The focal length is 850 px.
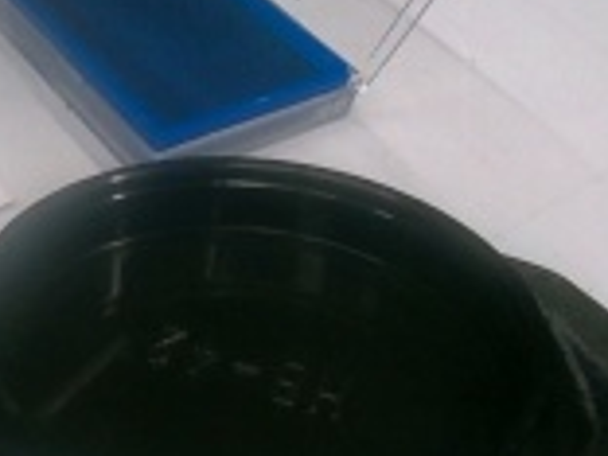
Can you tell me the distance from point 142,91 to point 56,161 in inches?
1.33

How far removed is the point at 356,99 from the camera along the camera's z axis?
309 millimetres

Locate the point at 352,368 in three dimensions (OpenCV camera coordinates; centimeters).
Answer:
(0.6, 1.8, 10.7)

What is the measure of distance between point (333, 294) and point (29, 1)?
189mm

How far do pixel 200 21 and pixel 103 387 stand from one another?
20.8cm

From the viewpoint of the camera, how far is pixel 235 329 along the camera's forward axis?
0.12m

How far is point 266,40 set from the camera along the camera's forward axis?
291mm

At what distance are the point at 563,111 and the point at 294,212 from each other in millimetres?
237

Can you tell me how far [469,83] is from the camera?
33.7cm

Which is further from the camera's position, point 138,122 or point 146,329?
point 138,122

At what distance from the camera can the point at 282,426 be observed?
9.6cm

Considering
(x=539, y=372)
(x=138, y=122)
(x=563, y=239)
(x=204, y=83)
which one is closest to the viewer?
(x=539, y=372)

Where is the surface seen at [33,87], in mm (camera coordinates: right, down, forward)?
(-86, -45, 262)

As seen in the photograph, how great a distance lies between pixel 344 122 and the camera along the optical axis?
0.974ft

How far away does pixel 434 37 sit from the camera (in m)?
0.35

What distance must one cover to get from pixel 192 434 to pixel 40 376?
0.065 feet

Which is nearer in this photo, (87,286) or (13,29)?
(87,286)

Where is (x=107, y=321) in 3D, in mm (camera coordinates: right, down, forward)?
(-27, 13, 113)

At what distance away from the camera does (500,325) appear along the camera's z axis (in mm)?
99

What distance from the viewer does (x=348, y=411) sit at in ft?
0.32

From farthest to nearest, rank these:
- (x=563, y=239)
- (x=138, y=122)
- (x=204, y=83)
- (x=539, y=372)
(x=563, y=239) → (x=204, y=83) → (x=138, y=122) → (x=539, y=372)

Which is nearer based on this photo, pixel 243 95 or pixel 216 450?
pixel 216 450
